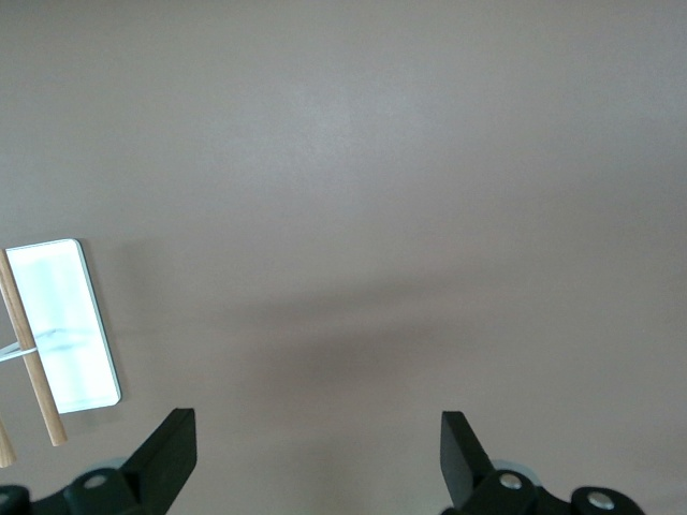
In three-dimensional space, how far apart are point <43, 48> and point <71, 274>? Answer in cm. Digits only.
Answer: 28.6
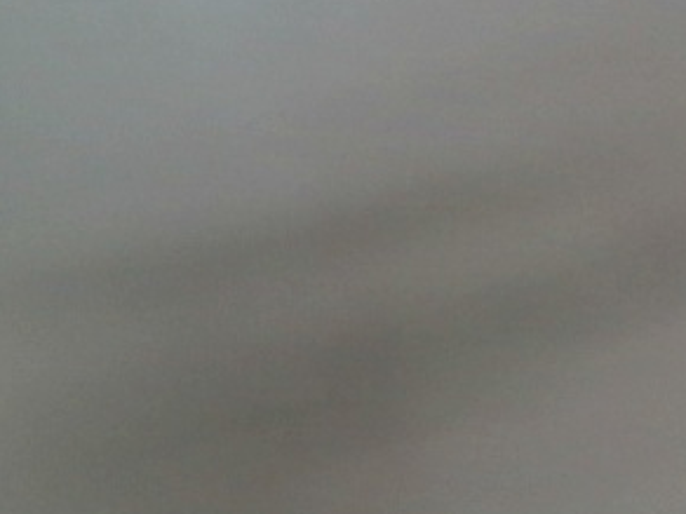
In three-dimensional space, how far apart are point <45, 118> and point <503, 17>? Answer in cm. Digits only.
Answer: 24.7
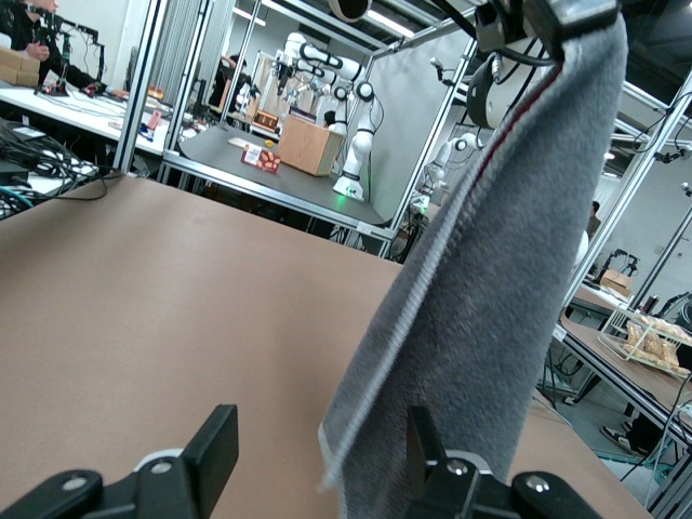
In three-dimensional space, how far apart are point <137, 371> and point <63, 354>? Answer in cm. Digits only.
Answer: 9.2
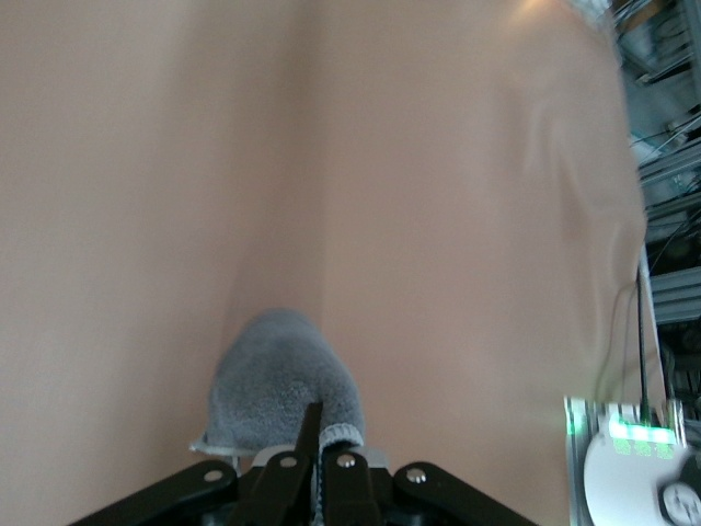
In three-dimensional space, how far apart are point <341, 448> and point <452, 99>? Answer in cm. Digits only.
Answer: 60.7
